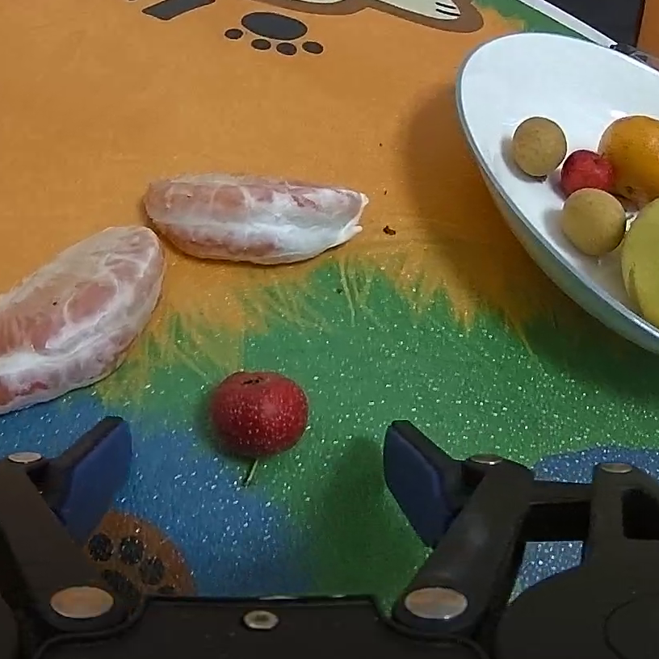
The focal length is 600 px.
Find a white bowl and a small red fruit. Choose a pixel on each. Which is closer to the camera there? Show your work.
White bowl: at (510, 91), depth: about 25.3 cm
Small red fruit: at (260, 410), depth: about 15.1 cm
Depths: 15.1 < 25.3
Closer to the camera: small red fruit
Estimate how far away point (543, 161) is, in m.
0.23
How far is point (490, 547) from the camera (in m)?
0.07
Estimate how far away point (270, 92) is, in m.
0.27
